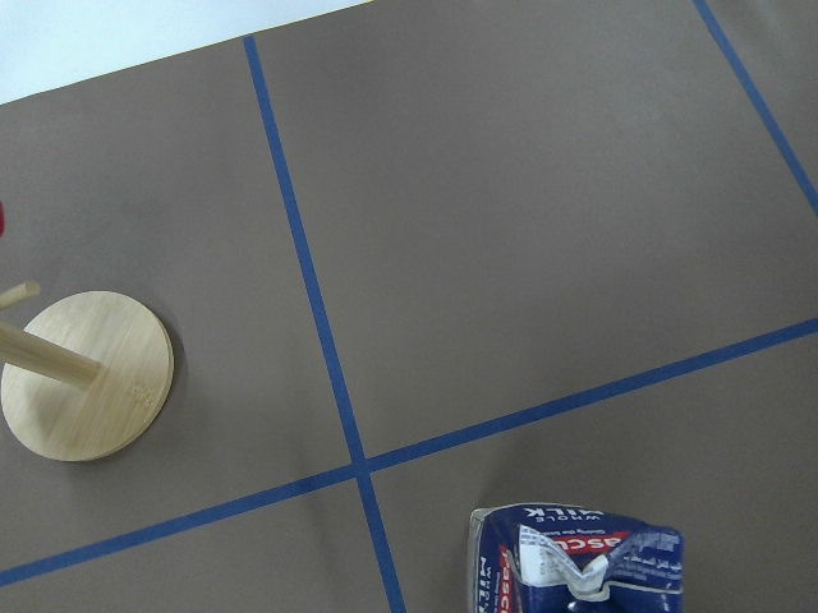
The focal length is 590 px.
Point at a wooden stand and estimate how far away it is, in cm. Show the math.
Position in the image: (90, 367)
Edge pixels: (86, 293), (86, 459)
Size in the image = 459 - 293 = 166 px
True size: about 12.6 cm
Depth = focal length * true size / size in the image = 590 * 12.6 / 166 = 44.8 cm
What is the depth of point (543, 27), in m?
0.535
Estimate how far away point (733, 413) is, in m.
0.425
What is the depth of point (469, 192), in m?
0.488
